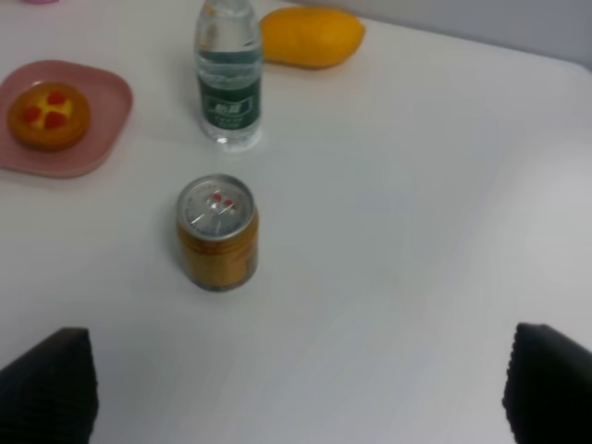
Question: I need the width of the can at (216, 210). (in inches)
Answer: 2.4 in

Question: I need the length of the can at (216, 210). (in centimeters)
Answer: 9.9 cm

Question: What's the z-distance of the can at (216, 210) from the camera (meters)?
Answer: 0.426 m

